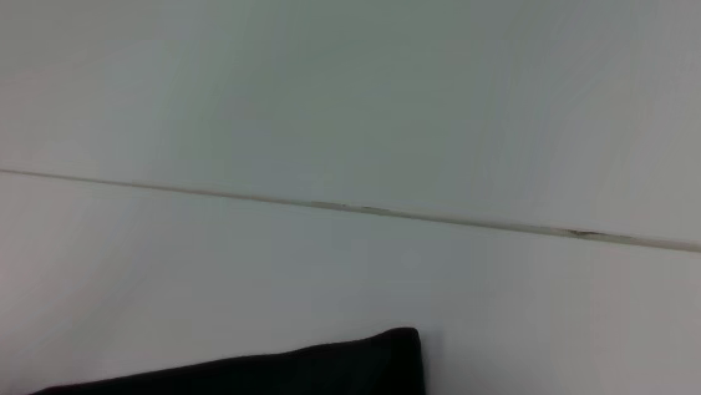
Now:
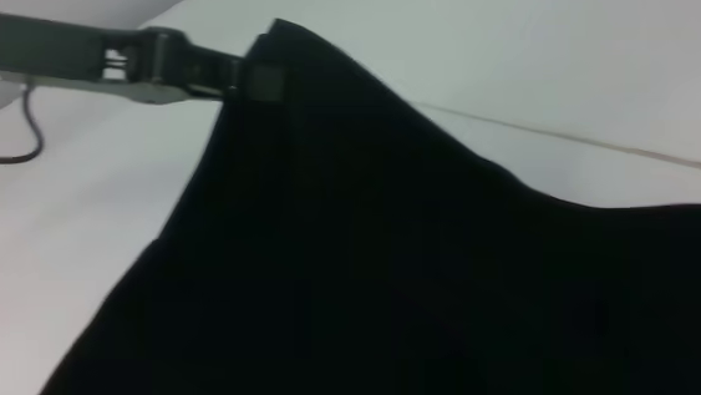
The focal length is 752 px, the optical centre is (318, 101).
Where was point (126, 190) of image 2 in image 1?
out of view
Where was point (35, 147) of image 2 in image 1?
out of view
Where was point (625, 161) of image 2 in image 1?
[315, 217]
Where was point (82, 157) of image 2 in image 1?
out of view
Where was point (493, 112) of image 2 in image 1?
[203, 183]
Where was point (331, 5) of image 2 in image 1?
[44, 77]
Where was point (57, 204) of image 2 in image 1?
out of view
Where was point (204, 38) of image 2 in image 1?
out of view
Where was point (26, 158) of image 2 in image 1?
out of view
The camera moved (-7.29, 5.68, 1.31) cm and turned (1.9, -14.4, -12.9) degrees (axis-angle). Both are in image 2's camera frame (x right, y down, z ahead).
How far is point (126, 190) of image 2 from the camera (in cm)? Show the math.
Same point in image 1: out of view, so can't triangulate
Estimated depth ≈ 52.2 cm
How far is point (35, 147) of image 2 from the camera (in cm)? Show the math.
Same point in image 1: out of view, so can't triangulate
Estimated depth ≈ 62.7 cm
